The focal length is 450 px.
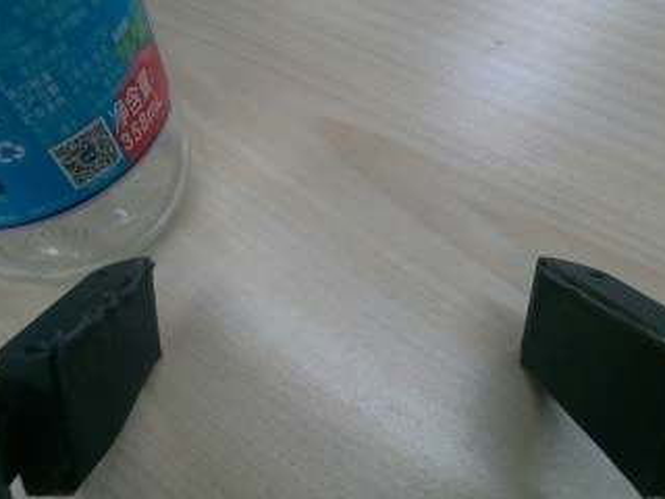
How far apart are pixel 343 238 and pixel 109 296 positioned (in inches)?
2.44

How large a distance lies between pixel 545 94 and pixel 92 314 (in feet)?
0.472

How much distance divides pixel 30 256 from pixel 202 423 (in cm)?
5.8

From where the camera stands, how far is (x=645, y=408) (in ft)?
0.212

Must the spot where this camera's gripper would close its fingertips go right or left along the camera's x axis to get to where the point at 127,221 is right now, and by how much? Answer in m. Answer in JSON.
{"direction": "left", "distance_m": 0.051}

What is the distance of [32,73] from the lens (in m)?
0.059

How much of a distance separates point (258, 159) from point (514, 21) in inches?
4.23

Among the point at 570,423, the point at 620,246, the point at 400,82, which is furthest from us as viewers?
the point at 400,82

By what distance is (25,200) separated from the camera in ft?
0.237

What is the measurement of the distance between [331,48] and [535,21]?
74 mm

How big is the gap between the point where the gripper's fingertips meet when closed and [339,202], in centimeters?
2.1

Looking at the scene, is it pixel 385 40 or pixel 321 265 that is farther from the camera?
pixel 385 40

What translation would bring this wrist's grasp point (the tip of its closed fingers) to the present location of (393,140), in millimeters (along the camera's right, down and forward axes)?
(17, -38, 21)

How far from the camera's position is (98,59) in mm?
67

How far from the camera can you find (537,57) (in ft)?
0.510

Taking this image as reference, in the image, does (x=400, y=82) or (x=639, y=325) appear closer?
(x=639, y=325)

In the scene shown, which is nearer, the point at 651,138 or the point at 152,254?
the point at 152,254

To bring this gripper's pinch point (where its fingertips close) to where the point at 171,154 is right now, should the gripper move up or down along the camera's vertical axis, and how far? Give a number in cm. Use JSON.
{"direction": "up", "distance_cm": 3.3}

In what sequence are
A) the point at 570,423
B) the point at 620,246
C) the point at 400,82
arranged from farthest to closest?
1. the point at 400,82
2. the point at 620,246
3. the point at 570,423

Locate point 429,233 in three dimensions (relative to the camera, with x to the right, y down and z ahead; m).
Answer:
(0.025, -0.004, 0.119)

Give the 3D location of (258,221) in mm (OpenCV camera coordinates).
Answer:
(-20, -7, 117)

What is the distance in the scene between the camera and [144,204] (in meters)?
0.112

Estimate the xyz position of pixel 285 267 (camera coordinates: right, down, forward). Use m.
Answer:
(-0.012, 0.004, 0.112)

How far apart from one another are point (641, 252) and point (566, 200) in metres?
0.022

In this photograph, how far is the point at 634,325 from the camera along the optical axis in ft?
0.216

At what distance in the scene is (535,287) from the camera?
3.36 inches

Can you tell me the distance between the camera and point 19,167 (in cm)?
6.7
